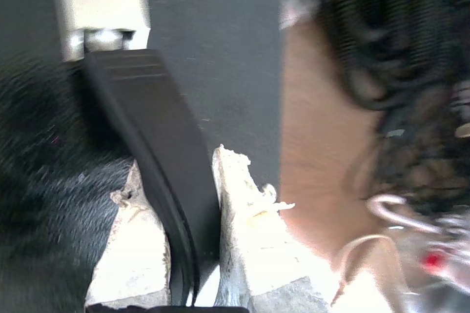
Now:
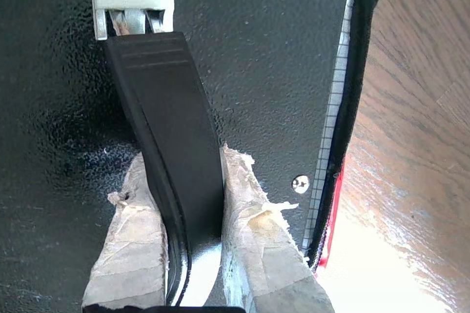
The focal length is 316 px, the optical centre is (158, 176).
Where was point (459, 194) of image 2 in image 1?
[281, 164]
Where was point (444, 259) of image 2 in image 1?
[287, 213]
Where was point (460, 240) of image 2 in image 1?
[293, 197]
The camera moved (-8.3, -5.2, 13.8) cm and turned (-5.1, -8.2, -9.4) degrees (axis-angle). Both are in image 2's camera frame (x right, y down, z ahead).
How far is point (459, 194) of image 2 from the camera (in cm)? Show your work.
Match in image 1: (281, 164)
Lens distortion: too large to triangulate
Estimated depth ≈ 41.8 cm
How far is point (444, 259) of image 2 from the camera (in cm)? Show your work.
Match in image 1: (287, 213)
Lens distortion: too large to triangulate
Estimated depth ≈ 45.3 cm
